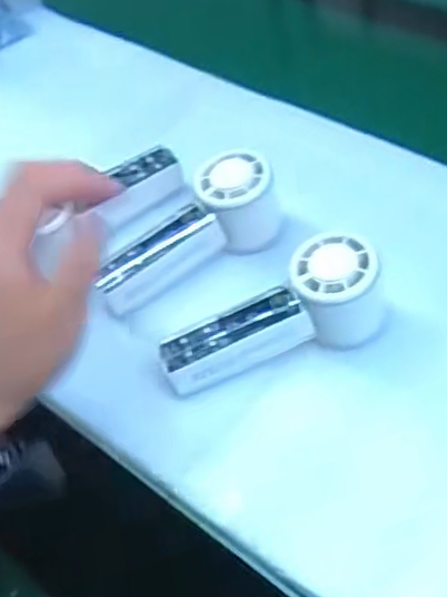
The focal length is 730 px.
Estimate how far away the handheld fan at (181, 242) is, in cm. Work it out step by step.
Edge pixels: (96, 284), (276, 195)
True size: about 14.8 cm
Size in the image = sqrt((276 - 96)^2 + (284 - 195)^2) = 201 px
Distance from the camera = focal length * true size / size in the image = 730 * 14.8 / 201 = 53.8 cm
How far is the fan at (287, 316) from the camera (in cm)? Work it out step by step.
Edge pixels: (159, 346), (380, 280)
True size: about 15.2 cm
Size in the image = sqrt((380 - 159)^2 + (346 - 280)^2) = 231 px
Distance from the camera = focal length * true size / size in the image = 730 * 15.2 / 231 = 48.0 cm
